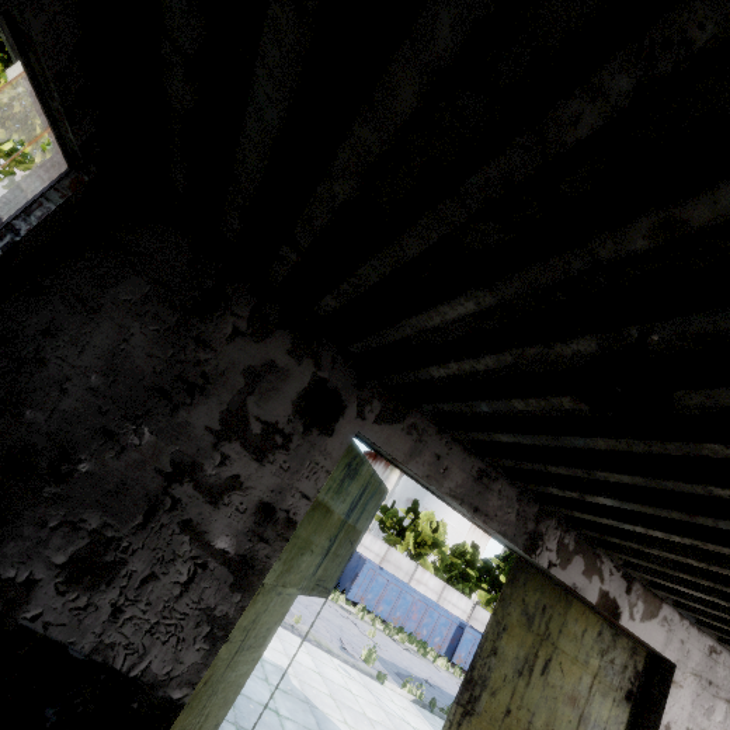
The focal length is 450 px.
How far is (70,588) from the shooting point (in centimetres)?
375

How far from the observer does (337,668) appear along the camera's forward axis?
12.8 meters

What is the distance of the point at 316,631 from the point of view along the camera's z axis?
50.1 ft

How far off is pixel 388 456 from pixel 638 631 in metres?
4.18

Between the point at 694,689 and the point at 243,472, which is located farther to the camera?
the point at 694,689

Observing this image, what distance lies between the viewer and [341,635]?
55.6 ft

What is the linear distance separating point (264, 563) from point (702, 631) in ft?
20.7

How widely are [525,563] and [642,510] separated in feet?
7.21

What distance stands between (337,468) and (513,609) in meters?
2.82

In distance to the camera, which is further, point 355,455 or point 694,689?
point 694,689

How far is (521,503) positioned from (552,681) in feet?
7.52

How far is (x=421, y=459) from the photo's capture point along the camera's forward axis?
501 cm

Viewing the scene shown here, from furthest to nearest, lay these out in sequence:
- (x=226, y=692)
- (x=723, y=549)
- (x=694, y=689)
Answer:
(x=694, y=689) → (x=226, y=692) → (x=723, y=549)

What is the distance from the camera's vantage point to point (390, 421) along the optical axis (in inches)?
194

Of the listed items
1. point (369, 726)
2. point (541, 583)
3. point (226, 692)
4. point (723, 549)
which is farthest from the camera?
point (369, 726)

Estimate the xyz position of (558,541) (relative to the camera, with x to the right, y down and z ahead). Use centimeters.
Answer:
(239, 217, 558)

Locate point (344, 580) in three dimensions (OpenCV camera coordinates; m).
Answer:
(-1.09, 12.10, 26.04)

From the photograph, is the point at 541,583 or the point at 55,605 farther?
the point at 541,583

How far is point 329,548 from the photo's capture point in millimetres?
5997

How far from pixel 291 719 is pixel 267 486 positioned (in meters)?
6.47

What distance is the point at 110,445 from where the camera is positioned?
12.9 ft

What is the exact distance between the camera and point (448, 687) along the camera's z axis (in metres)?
20.4

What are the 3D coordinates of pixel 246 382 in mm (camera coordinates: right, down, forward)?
(-1139, 163, 4402)
